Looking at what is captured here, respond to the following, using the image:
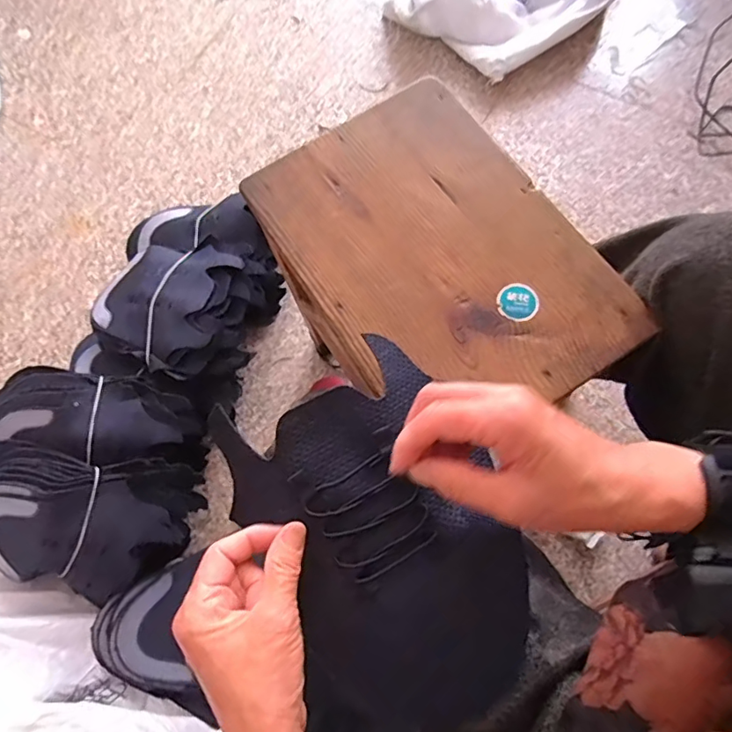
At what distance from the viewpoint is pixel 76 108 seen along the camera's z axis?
1.069 metres

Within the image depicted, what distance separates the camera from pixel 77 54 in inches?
43.90

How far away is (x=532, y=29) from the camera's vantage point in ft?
3.396

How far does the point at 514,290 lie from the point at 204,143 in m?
0.826

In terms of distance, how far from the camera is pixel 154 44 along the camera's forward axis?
1116 millimetres

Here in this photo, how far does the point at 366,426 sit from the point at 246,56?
3.446 feet

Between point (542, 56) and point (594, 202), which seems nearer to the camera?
point (594, 202)

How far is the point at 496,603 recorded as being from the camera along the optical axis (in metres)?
0.343

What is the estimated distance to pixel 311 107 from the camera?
104.7cm

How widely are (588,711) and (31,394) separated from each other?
72.0cm

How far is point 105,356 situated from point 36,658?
402 mm

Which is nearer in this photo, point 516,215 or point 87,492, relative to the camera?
point 516,215

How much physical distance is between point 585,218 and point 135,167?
0.865 meters

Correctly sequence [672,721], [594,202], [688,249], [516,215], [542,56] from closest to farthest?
1. [672,721]
2. [688,249]
3. [516,215]
4. [594,202]
5. [542,56]

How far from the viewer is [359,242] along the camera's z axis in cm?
47.1

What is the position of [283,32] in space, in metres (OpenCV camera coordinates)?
(-0.178, -0.724, 1.125)

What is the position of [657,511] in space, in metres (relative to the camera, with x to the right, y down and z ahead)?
(0.142, 0.071, 0.252)

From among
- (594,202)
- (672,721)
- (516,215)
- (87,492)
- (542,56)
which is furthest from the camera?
(542,56)

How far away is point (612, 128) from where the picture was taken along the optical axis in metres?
1.006

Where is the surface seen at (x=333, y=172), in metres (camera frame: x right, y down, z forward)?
(-0.031, -0.184, 0.494)

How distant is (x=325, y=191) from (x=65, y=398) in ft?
1.532

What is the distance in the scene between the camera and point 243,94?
106.5 cm

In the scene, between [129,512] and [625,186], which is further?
[625,186]
